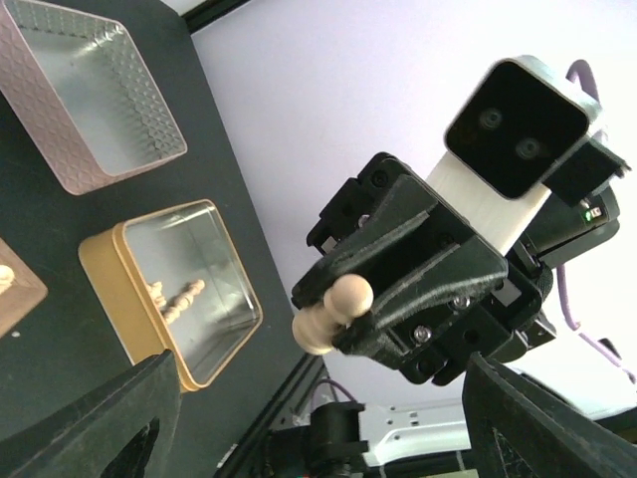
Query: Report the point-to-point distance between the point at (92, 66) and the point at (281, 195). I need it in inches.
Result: 16.2 inches
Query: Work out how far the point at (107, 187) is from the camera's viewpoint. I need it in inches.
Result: 17.0 inches
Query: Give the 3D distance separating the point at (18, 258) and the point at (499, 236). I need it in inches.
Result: 13.0 inches
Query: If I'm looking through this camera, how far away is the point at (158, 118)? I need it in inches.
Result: 20.0 inches
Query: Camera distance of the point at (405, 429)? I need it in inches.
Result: 18.0 inches
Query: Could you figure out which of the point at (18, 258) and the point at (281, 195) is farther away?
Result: The point at (281, 195)
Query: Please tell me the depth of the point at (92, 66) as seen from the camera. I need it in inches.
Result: 18.5 inches
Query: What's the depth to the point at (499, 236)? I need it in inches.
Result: 6.9 inches
